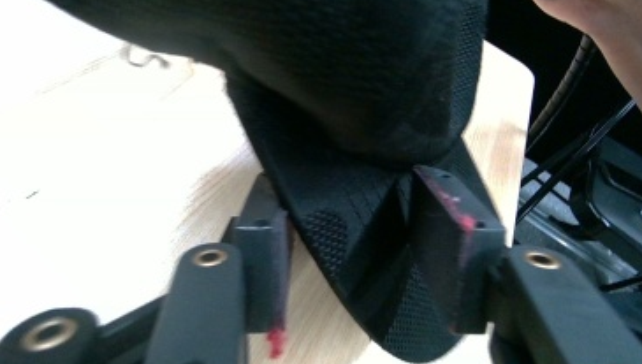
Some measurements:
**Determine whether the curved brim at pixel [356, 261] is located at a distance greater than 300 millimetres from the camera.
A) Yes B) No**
B)

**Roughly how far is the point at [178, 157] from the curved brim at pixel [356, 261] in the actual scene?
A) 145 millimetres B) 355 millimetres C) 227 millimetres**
A)

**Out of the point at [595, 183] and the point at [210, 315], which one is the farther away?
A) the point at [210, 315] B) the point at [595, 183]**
B)

